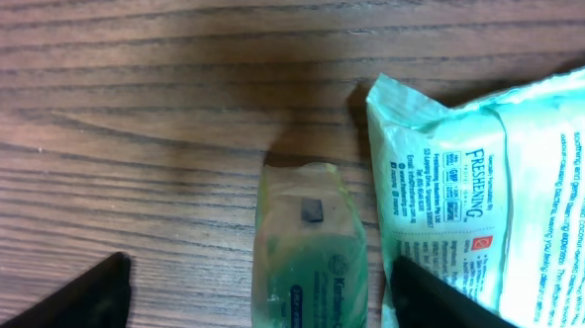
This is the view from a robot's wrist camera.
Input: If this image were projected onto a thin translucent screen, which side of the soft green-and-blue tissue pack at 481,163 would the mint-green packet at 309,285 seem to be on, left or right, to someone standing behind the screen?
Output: Right.
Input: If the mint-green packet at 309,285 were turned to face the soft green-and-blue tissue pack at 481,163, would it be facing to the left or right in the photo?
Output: Right.
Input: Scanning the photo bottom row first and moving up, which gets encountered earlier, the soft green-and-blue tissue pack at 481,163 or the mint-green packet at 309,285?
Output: The mint-green packet.
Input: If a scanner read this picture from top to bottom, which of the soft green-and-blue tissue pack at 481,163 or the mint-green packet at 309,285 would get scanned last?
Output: The mint-green packet.
